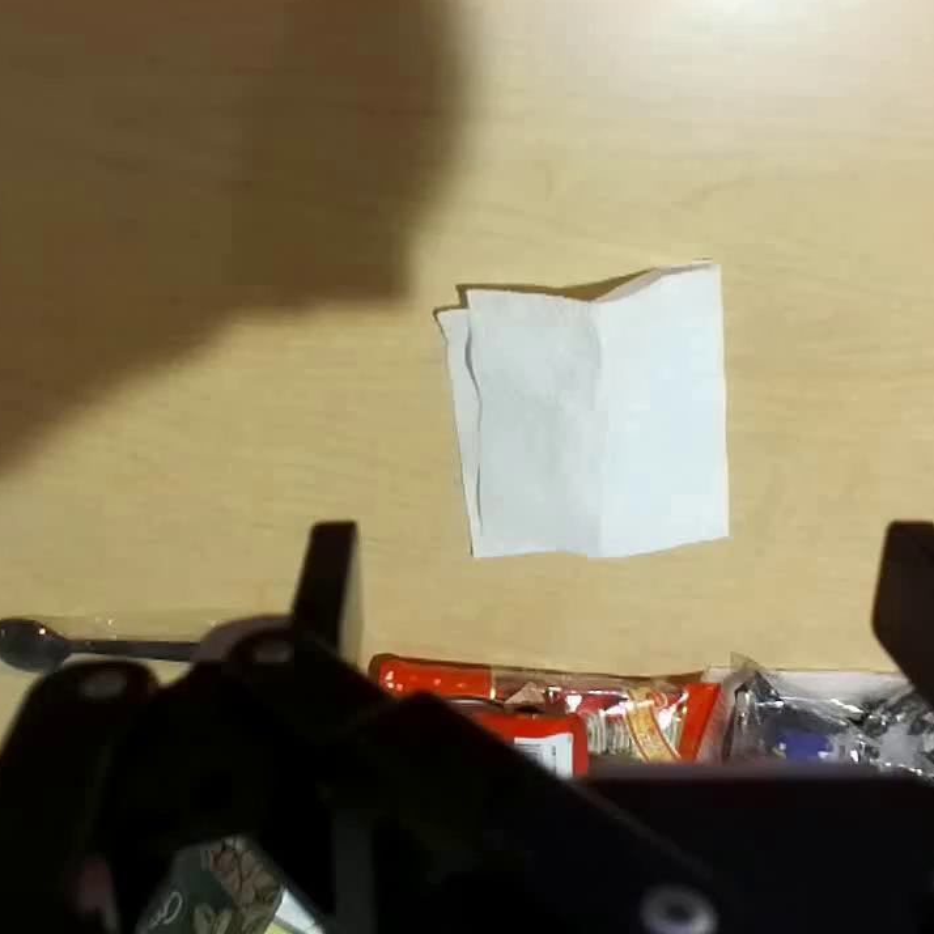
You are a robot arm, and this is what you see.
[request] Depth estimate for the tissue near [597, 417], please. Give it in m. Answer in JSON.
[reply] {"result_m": 0.483}
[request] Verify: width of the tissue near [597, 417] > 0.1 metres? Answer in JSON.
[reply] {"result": true}
